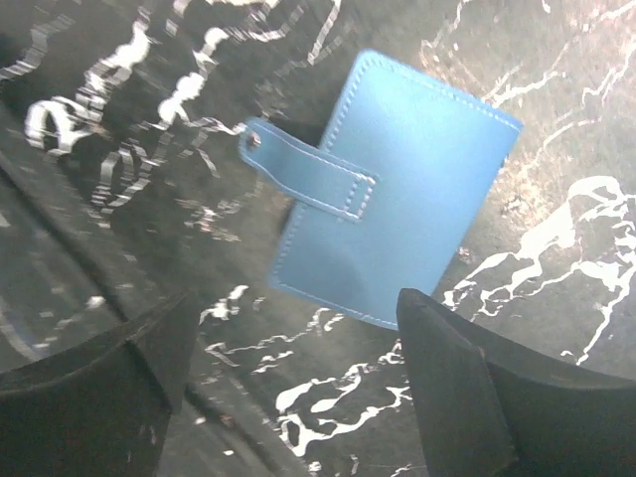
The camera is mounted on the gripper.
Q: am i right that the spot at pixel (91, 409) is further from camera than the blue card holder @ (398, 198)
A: Nope.
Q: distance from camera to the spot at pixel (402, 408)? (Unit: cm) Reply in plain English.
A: Along the camera's viewing axis, the spot at pixel (402, 408) is 23.4 centimetres out.
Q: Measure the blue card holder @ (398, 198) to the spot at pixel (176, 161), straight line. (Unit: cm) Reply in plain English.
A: The spot at pixel (176, 161) lies at a distance from the blue card holder @ (398, 198) of about 11.7 centimetres.
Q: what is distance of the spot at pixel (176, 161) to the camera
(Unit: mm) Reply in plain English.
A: The camera is separated from the spot at pixel (176, 161) by 221 millimetres.
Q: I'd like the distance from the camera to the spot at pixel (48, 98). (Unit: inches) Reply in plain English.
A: The spot at pixel (48, 98) sits 8.8 inches from the camera.
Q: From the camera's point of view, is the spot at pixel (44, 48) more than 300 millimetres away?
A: Nope.
